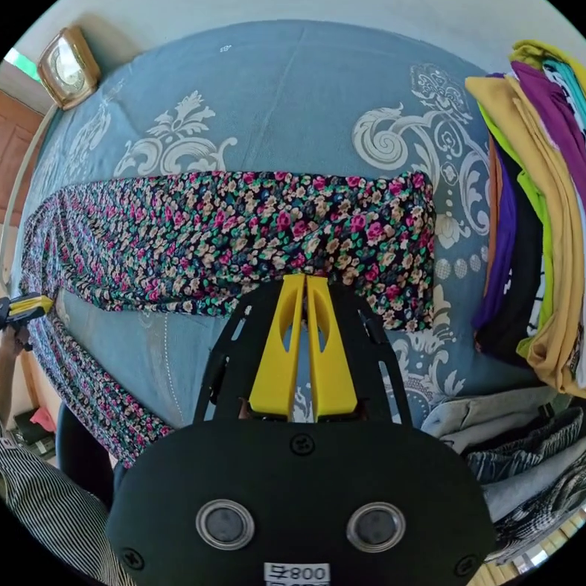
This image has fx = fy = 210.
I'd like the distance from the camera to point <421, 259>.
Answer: 14.1 cm
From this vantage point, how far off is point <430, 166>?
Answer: 14.5 cm
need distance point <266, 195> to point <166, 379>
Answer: 20.5 cm
